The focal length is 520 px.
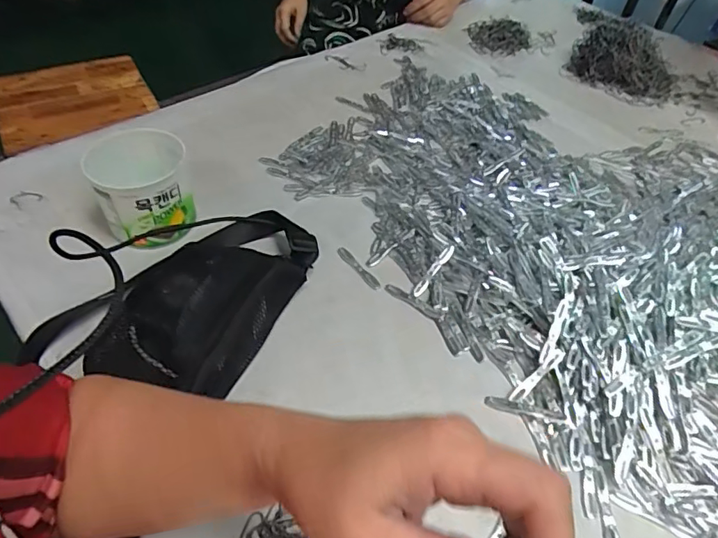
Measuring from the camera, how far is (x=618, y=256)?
1.817ft

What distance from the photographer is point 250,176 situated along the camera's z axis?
2.241 feet

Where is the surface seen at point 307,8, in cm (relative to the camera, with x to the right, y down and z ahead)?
(-11.3, -56.9, 113.3)

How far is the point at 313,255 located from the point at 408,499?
37.1cm

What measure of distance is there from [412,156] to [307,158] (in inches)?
5.55

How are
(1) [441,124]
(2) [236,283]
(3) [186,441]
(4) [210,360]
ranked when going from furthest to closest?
1. (1) [441,124]
2. (2) [236,283]
3. (4) [210,360]
4. (3) [186,441]

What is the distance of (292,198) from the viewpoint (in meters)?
0.644

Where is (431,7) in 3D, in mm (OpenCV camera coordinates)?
(138, -501, 992)

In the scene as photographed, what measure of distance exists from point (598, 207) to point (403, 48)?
0.495 m

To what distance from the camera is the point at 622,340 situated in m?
0.476

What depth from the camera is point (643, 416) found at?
0.443 m

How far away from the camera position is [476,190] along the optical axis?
0.647 meters

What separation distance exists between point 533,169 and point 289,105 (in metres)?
0.352

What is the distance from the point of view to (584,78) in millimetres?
912

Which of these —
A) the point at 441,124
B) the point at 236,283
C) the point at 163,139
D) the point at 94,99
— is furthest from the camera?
the point at 94,99

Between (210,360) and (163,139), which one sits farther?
(163,139)

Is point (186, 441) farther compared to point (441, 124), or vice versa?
point (441, 124)

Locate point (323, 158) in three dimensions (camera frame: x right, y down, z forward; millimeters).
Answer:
(-46, -147, 687)

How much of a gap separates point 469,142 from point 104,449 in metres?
0.602

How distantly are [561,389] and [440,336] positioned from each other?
0.120 metres

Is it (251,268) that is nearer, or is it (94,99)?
(251,268)

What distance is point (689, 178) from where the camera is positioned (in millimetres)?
718

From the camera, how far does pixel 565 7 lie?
1.130 metres
